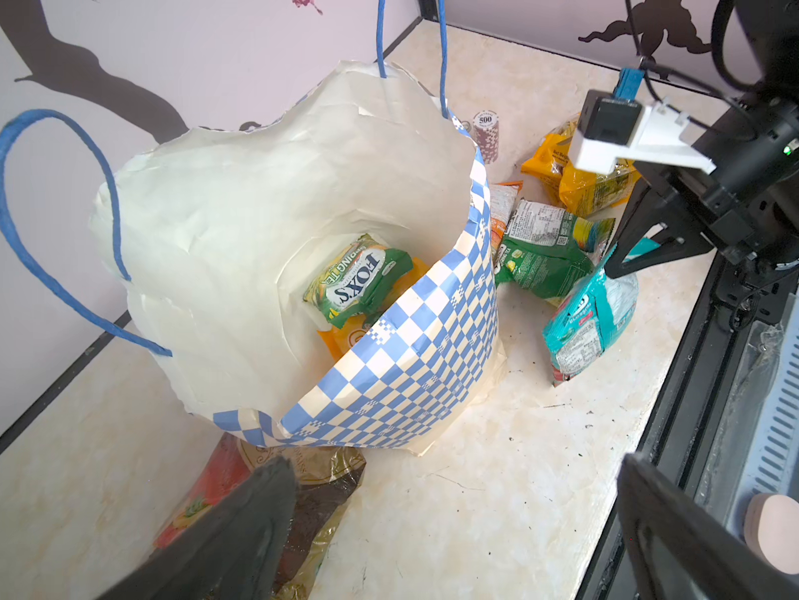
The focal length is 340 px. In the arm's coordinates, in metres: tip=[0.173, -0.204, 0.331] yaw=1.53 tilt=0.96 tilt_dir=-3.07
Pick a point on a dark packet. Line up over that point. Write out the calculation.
Dark packet: pixel (324, 493)
Where the gripper would land: (495, 475)
Offset right in the picture ≈ -0.171 m
Offset up in the picture ≈ -0.015 m
Picture right, in the arm's axes = (cos(yaw), sin(yaw)) = (cos(1.53), sin(1.53)) = (0.041, 0.999)
Picture up, in the arm's axes = (-sin(yaw), cos(yaw)) = (-0.999, 0.041)
Move = offset right × picture right + offset up × picture up = -0.171 × (0.041, 0.999) + (-0.015) × (-0.999, 0.041) = (0.008, -0.171) m
Target = tip + move = (0.173, -0.204) + (0.008, -0.171) = (0.181, -0.375) m
Distance to move = √(0.008² + (-0.171)²) = 0.171 m
Lined up before moving (within 0.02 m)? 0.171 ≥ 0.02, so no
